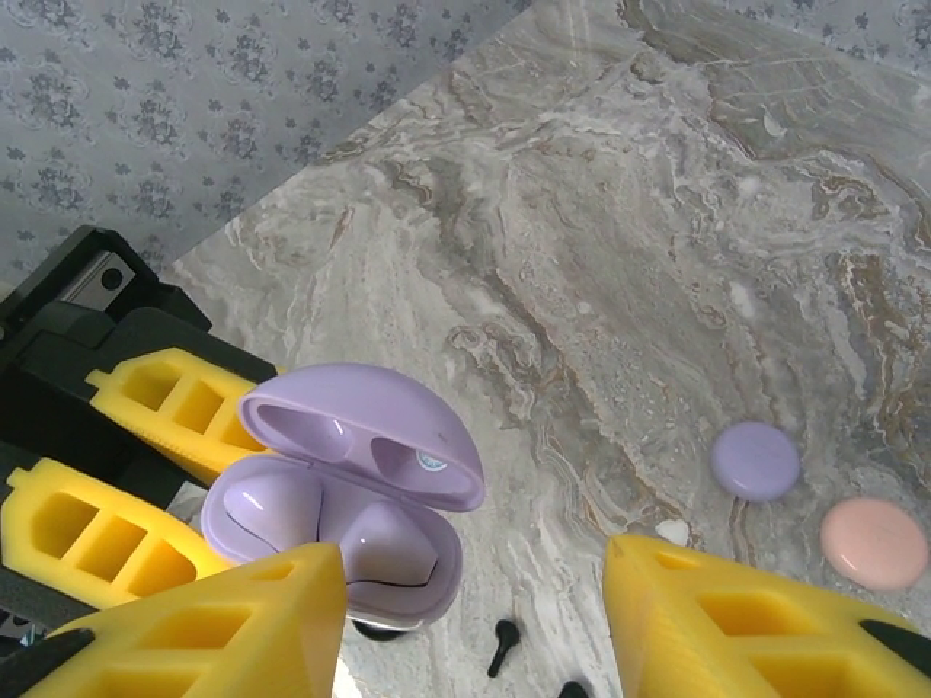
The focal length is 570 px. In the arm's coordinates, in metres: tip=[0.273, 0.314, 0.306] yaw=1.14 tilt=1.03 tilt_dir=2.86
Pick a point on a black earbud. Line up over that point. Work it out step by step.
Black earbud: at (505, 642)
Where the gripper would land: (596, 666)
Error right in the picture ≈ -0.051 m
Error up in the picture ≈ 0.014 m
Picture right, in the arm's axes = (cos(yaw), sin(yaw)) = (cos(1.14), sin(1.14)) = (0.418, 0.909)
Picture up, in the arm's axes = (-sin(yaw), cos(yaw)) = (-0.909, 0.418)
Move = error right × picture right + error up × picture up = -0.051 × (0.418, 0.909) + 0.014 × (-0.909, 0.418) = (-0.034, -0.041) m
Goal = tip + move = (0.273, 0.314) + (-0.034, -0.041) = (0.239, 0.273) m
Length of the move = √((-0.034)² + (-0.041)²) = 0.053 m
Lined up already (within 0.02 m)? 0.053 ≥ 0.02, so no
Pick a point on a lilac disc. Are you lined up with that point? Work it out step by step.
Lilac disc: at (757, 461)
Where the gripper would land: (596, 666)
Error right in the picture ≈ 0.111 m
Error up in the picture ≈ 0.104 m
Picture right, in the arm's axes = (cos(yaw), sin(yaw)) = (cos(1.14), sin(1.14)) = (0.418, 0.909)
Picture up, in the arm's axes = (-sin(yaw), cos(yaw)) = (-0.909, 0.418)
Move = error right × picture right + error up × picture up = 0.111 × (0.418, 0.909) + 0.104 × (-0.909, 0.418) = (-0.048, 0.144) m
Goal = tip + move = (0.273, 0.314) + (-0.048, 0.144) = (0.225, 0.458) m
Length of the move = √((-0.048)² + 0.144²) = 0.152 m
Lined up (within 0.02 m)? 0.152 ≥ 0.02, so no
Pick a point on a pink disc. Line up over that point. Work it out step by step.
Pink disc: at (873, 544)
Where the gripper would land: (596, 666)
Error right in the picture ≈ 0.157 m
Error up in the picture ≈ 0.051 m
Picture right, in the arm's axes = (cos(yaw), sin(yaw)) = (cos(1.14), sin(1.14)) = (0.418, 0.909)
Picture up, in the arm's axes = (-sin(yaw), cos(yaw)) = (-0.909, 0.418)
Move = error right × picture right + error up × picture up = 0.157 × (0.418, 0.909) + 0.051 × (-0.909, 0.418) = (0.019, 0.164) m
Goal = tip + move = (0.273, 0.314) + (0.019, 0.164) = (0.292, 0.478) m
Length of the move = √(0.019² + 0.164²) = 0.165 m
Lined up already (within 0.02 m)? 0.165 ≥ 0.02, so no
